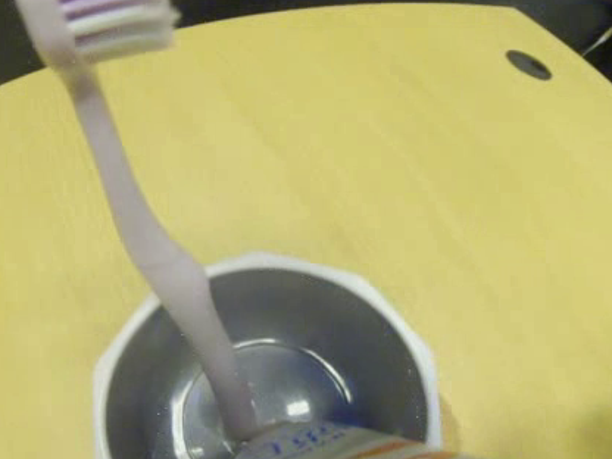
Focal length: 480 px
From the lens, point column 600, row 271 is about 29.1 cm away.
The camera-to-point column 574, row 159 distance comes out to 35.9 cm.
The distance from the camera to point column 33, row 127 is 29.1 cm.
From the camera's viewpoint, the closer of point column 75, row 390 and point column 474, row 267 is point column 75, row 390.
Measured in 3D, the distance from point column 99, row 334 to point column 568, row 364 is 26.9 cm.
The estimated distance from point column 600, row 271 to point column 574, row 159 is 12.4 cm.
